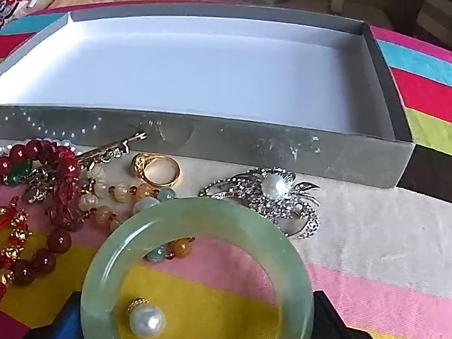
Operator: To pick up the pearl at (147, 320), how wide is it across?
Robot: 0.5 inches
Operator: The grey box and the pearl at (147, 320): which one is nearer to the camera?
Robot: the pearl
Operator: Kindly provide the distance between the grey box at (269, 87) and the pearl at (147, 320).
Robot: 6.9 inches
